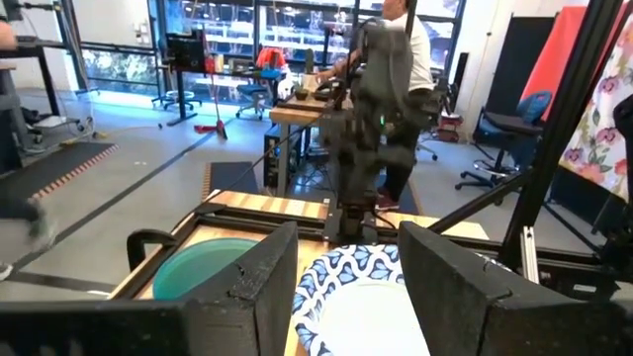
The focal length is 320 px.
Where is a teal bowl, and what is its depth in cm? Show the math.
Position in the image: (192, 266)
Endpoints: (153, 290), (235, 238)
Size in the image = sqrt((235 - 153)**2 + (290 - 238)**2) = 97 px
Real size ~ 9.7 cm
Distance = focal length * real size / size in the image = 320 * 9.7 / 97 = 32.0 cm
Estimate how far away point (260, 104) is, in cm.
507.4
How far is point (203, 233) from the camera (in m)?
0.729
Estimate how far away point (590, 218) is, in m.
2.969
